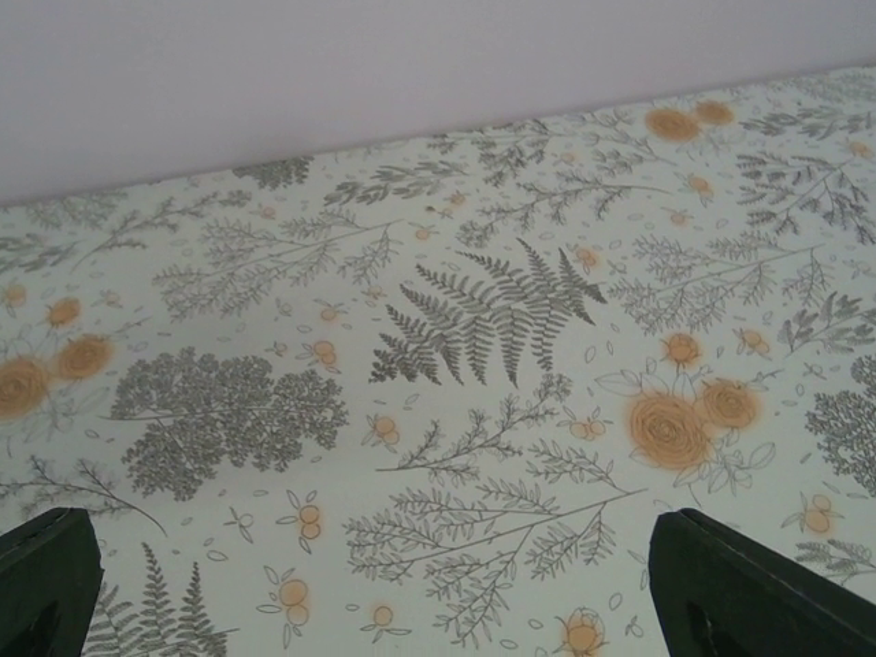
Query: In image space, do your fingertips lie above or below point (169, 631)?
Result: Above.
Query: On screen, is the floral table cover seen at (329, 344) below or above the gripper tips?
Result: Above.
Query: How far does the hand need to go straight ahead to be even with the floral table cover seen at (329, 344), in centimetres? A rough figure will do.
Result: Around 24 cm.
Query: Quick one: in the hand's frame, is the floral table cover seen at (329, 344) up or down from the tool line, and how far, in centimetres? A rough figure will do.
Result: 9 cm down.
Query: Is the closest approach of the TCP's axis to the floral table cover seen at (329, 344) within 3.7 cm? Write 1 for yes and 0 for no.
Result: 0
